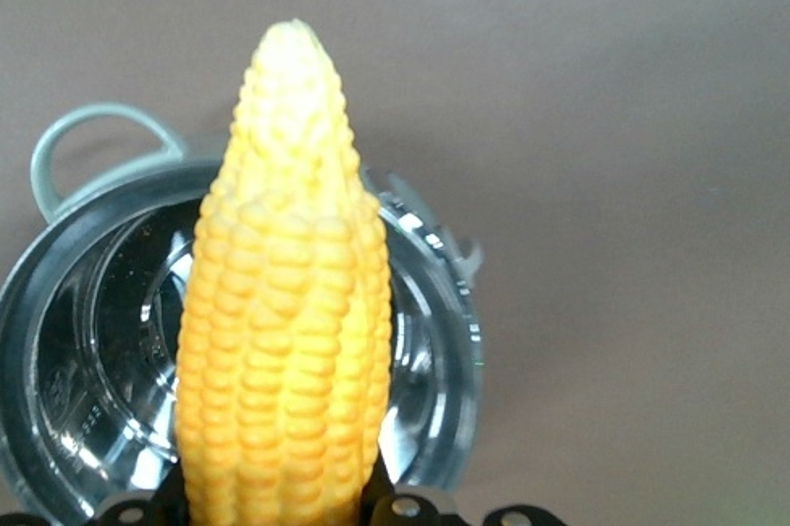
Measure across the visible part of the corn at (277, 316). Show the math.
Actual span ≈ 3.9 cm
Edges: (184, 314), (389, 319)
Apparent span = sqrt((389 - 184)^2 + (319 - 314)^2) = 205 px
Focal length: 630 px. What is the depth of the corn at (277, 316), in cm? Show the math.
Depth = focal length * actual span / apparent span = 630 * 3.9 / 205 = 12.0 cm
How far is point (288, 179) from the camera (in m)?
0.112
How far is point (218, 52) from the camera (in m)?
0.378
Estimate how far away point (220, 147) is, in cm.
38.7
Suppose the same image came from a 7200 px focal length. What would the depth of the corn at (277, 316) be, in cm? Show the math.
Depth = focal length * actual span / apparent span = 7200 * 3.9 / 205 = 137.0 cm
